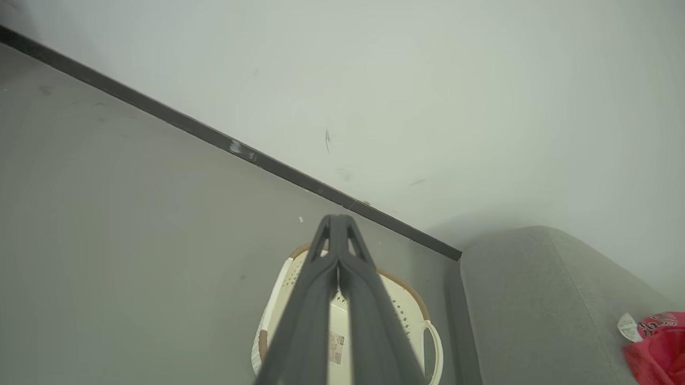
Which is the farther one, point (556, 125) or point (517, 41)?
point (556, 125)

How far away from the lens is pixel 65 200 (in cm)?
44.2

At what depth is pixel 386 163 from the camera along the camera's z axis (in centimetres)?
65.4

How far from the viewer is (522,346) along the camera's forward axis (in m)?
0.46

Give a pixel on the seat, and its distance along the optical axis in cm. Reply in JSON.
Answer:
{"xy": [535, 299], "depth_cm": 48.3}

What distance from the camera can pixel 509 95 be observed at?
1.634ft

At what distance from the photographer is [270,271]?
0.55 metres

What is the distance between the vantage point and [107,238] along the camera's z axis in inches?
17.45

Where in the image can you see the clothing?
[660,345]

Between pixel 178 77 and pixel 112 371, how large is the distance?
55.9 cm

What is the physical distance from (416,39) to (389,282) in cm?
44.7

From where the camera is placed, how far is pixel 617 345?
376 millimetres

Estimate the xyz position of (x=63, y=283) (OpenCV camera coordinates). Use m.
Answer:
(-0.427, 0.148, 0.374)

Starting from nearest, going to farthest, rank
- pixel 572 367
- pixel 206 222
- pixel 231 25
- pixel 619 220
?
pixel 572 367, pixel 231 25, pixel 206 222, pixel 619 220

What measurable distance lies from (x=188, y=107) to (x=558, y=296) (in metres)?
0.88

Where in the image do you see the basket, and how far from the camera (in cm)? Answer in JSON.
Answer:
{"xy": [418, 315], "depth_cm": 48.7}

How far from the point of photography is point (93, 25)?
1.702 feet

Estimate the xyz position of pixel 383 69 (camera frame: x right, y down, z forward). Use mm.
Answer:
(79, -227, 504)

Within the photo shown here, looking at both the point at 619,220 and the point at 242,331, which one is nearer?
the point at 242,331

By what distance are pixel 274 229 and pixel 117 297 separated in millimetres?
304
